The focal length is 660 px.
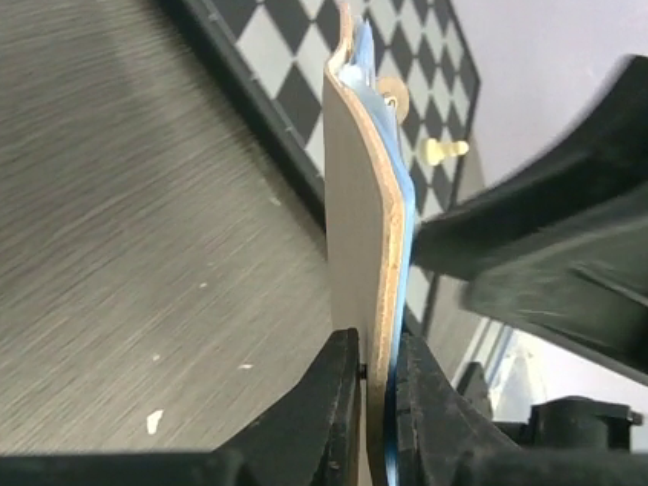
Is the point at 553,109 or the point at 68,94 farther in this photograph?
the point at 553,109

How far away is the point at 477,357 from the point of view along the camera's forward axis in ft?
2.128

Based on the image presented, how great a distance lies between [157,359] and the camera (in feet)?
0.970

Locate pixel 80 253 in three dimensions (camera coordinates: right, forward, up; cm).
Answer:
(-9.4, 26.8, -0.4)

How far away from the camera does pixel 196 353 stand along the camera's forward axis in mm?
317

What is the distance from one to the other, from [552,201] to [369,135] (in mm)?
106

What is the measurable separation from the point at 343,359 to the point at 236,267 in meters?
0.231

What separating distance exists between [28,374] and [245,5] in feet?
0.668

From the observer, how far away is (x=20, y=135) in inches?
9.90

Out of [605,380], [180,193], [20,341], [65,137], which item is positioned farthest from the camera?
[605,380]

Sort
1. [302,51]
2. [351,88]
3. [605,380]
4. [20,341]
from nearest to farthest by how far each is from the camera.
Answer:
[351,88] < [20,341] < [302,51] < [605,380]

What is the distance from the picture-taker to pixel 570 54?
2.143 feet

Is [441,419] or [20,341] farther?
[20,341]

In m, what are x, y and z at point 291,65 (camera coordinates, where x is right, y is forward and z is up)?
(-0.017, 0.372, 0.098)

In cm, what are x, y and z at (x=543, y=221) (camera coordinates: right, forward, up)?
(7.4, 21.8, 0.7)

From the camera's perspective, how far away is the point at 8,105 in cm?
24.9

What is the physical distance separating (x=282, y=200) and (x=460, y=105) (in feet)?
0.939

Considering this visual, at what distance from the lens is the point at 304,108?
378mm

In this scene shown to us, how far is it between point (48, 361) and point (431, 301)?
315 mm

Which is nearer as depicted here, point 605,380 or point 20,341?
point 20,341

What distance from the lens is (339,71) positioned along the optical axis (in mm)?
162

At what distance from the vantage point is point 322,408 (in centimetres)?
9.6
